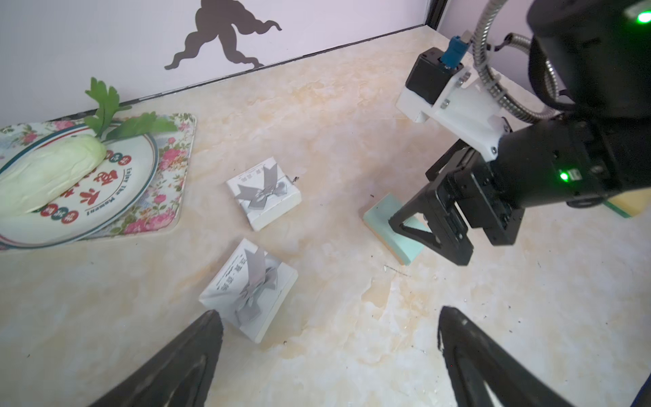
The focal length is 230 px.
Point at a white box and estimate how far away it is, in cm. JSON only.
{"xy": [265, 192], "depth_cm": 29.8}
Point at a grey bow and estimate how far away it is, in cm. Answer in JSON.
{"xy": [263, 277], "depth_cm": 23.9}
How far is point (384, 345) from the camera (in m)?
0.253
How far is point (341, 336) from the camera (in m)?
0.255
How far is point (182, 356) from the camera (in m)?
0.071
